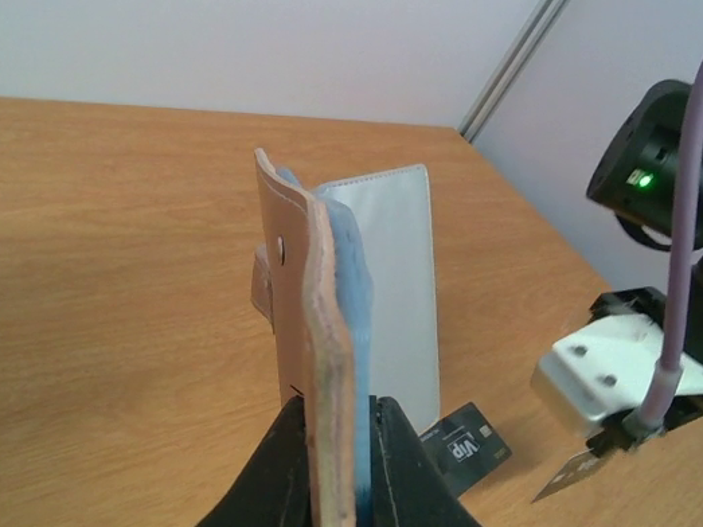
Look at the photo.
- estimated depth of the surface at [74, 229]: 42.2 cm.
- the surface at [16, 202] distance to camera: 41.5 cm.
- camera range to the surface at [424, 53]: 75.9 cm.
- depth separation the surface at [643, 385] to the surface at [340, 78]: 45.0 cm.
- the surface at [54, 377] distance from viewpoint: 33.4 cm.
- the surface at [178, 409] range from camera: 35.6 cm.
